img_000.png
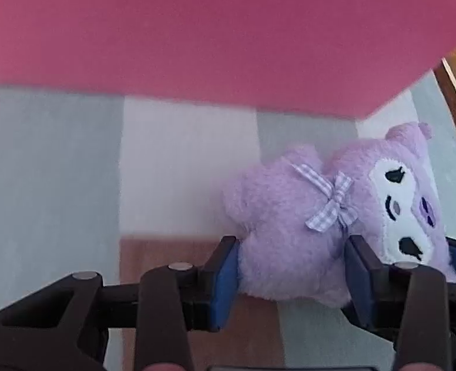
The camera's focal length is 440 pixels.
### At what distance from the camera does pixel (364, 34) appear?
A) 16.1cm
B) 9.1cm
A)

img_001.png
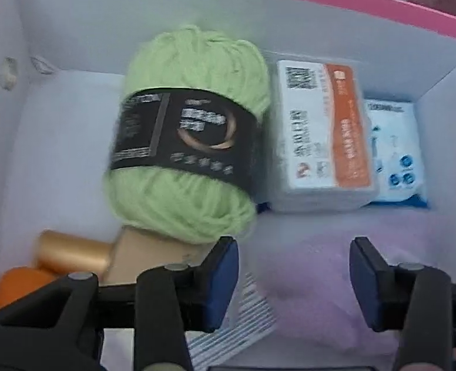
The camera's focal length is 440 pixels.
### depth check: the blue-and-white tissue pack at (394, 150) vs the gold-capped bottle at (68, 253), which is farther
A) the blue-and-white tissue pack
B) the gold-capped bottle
A)

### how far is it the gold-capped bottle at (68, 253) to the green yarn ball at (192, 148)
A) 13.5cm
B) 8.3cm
B)

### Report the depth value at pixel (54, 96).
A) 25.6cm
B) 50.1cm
A)

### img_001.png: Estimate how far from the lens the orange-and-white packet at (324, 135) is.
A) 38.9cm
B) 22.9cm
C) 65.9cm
B)

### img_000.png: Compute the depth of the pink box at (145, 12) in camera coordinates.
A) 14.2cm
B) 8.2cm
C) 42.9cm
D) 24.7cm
A)

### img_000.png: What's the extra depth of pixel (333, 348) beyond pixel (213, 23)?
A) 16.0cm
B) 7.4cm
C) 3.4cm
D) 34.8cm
C)

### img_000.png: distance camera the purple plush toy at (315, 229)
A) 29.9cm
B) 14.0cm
B)

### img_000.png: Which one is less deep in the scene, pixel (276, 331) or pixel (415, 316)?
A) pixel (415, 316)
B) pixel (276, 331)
A)

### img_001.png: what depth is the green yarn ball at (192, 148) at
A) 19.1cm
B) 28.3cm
A)

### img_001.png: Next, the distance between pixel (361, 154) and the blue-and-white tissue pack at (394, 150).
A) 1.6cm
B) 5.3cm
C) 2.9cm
B)

